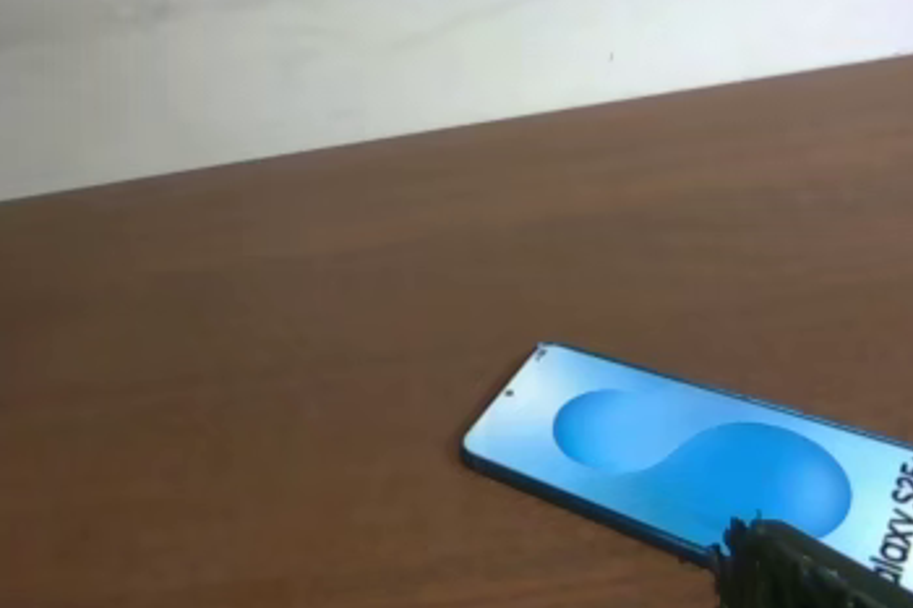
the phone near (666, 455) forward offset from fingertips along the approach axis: 177 mm
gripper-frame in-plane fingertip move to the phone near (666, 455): 118 mm to the right / 129 mm down
